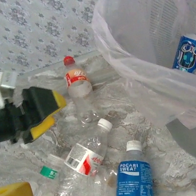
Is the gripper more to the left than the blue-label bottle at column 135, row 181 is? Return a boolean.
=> True
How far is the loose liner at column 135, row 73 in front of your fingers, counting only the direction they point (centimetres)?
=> 6.0 centimetres
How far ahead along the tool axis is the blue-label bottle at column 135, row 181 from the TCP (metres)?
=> 0.181 metres
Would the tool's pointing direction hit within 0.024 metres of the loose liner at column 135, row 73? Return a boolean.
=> False
